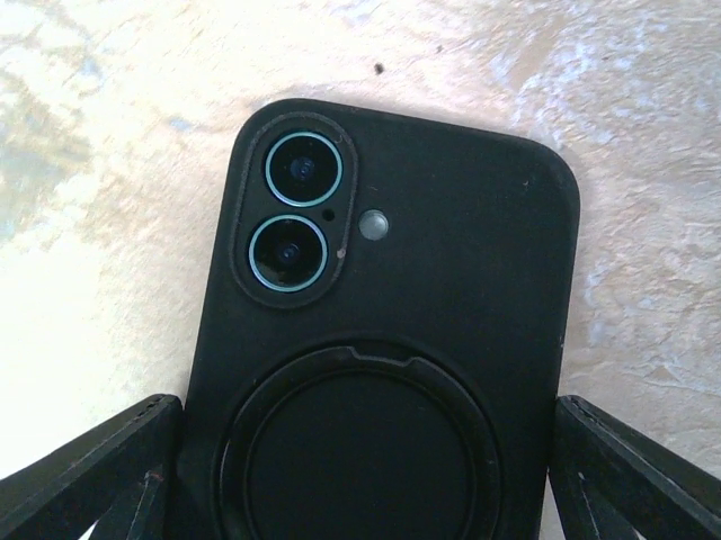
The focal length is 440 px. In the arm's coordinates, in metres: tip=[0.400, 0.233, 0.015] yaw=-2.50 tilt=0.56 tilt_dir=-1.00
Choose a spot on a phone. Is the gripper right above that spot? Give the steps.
Phone: at (372, 393)
Spot straight below the gripper: (363, 420)
Error right in the image ≈ 0.002 m
Error up in the image ≈ 0.007 m
Image right, in the arm's axes = (cos(yaw), sin(yaw)) = (cos(-2.50), sin(-2.50)) = (-0.801, -0.598)
Image up, in the arm's axes = (-sin(yaw), cos(yaw)) = (0.598, -0.801)
Move = error right * image right + error up * image up = 0.002 * (-0.801, -0.598) + 0.007 * (0.598, -0.801) = (0.003, -0.007) m
Target = tip + move = (0.400, 0.233) + (0.003, -0.007) = (0.403, 0.226) m
Distance to move = sqrt(0.003^2 + (-0.007)^2) = 0.008 m
Lined up (within 0.02 m)? 0.008 < 0.02, so yes
